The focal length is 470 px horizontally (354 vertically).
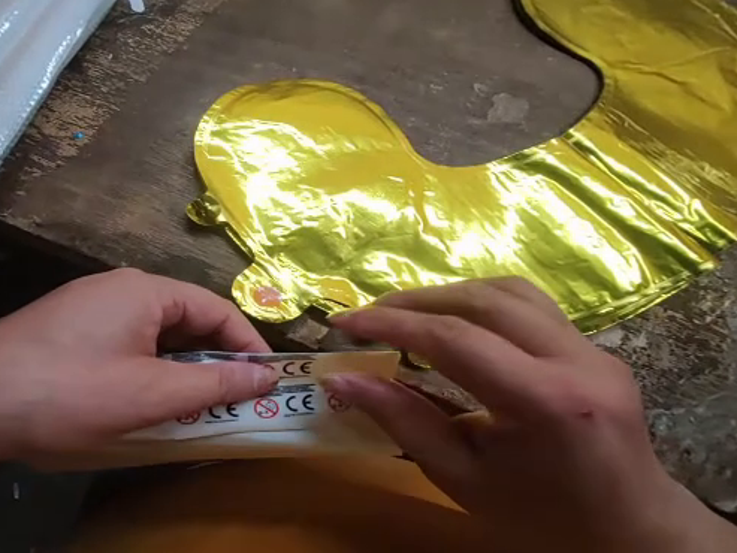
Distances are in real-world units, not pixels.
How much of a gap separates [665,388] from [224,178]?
296mm

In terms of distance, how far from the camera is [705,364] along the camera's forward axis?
0.334m

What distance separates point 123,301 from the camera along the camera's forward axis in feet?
0.458

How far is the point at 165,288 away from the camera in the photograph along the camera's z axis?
0.154 m

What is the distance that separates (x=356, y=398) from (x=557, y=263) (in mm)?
190

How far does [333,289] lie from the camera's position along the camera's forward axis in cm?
25.4

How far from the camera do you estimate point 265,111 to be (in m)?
0.275

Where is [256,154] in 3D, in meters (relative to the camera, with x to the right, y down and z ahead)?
(-0.064, -0.092, 0.263)

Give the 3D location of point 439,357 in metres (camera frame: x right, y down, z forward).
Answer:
(0.020, 0.032, 0.152)

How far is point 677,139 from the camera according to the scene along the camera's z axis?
1.219 ft

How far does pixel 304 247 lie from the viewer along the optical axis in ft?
0.842

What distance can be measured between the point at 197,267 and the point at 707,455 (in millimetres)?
314

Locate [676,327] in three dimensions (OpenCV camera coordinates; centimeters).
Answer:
(17.6, 4.0, 33.6)

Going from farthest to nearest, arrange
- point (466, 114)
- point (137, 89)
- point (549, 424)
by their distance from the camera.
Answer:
point (466, 114), point (137, 89), point (549, 424)

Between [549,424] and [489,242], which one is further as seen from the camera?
[489,242]

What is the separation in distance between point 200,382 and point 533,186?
0.253m

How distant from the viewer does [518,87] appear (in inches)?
13.84

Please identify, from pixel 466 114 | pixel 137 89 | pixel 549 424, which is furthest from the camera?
pixel 466 114

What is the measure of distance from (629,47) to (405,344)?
1.189 ft

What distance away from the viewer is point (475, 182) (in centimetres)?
30.7

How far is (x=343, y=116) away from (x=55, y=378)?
0.835 feet
